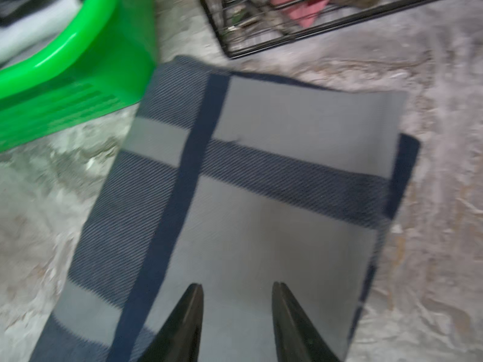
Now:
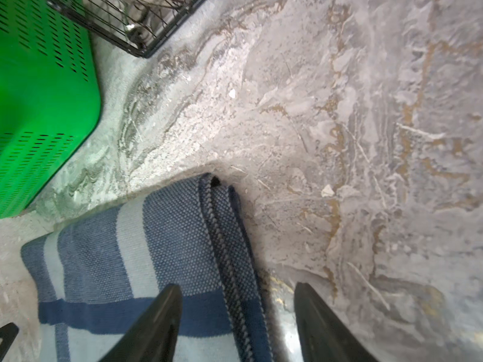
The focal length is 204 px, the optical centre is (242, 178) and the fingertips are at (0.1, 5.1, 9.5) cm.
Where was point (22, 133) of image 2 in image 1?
[82, 83]
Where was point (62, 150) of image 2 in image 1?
[94, 112]
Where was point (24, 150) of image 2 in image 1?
[62, 100]
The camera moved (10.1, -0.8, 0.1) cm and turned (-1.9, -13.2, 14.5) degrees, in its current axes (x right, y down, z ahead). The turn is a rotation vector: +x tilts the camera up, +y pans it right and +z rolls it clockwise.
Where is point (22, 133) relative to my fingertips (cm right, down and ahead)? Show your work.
In image 1: (82, 83)
Lens distortion: small
Corrected for the turn = (82, 83) rotated by (1.9, 13.2, -14.5) degrees = (130, 121)
Shift in x = 130 − 22 = 108 px
Pixels from centre = 130 − 242 = -112 px
Depth = (focal length × move right − pixels from centre × move ahead) / shift = (204 × 10.1 − (-112) × 0.1) / 108 = (2060.4 − (-11.2)) / 108 = 2071.6 / 108 = 19.2 cm
Right of the camera ≈ -20.8 cm
Down from the camera ≈ -4.0 cm
From the fingertips = (right, down, depth) − fingertips = (-20.8, -4.0, 19.2) − (0.1, 5.1, 9.5) = (-20.9, -9.1, 9.7) cm
Is that point where the fingertips would close? no
